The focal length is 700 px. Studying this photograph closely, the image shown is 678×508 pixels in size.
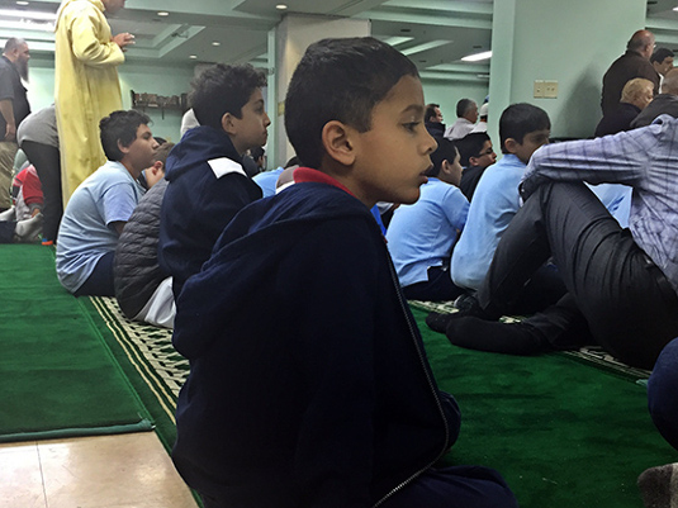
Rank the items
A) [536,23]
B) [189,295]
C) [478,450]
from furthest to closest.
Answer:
[536,23]
[478,450]
[189,295]

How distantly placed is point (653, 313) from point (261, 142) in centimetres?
126

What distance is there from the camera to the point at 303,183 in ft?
3.34

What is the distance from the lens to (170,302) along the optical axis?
2649 mm

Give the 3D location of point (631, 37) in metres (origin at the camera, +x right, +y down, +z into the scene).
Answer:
(2.21, -1.64, 5.40)

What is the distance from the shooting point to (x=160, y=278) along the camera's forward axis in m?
2.68

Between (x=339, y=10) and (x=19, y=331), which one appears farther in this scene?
(x=339, y=10)

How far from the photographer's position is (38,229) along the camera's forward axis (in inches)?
223

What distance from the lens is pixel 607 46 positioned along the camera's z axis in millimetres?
5398

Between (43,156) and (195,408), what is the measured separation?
4.07 m

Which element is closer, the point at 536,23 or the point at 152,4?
the point at 536,23

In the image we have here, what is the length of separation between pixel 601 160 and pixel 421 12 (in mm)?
8346

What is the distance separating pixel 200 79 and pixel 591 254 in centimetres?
129

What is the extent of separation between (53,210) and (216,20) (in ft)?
17.6

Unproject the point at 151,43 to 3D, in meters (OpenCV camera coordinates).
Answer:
(-3.66, -4.10, 13.45)

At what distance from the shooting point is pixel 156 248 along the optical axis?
2674 mm

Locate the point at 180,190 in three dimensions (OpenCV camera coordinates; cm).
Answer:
(-50, -20, 217)

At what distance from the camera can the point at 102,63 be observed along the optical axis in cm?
402

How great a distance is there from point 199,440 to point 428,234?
89.9 inches

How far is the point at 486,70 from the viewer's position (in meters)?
16.0

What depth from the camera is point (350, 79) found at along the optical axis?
1.04 meters

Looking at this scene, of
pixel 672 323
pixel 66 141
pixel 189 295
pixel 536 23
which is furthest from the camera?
pixel 536 23
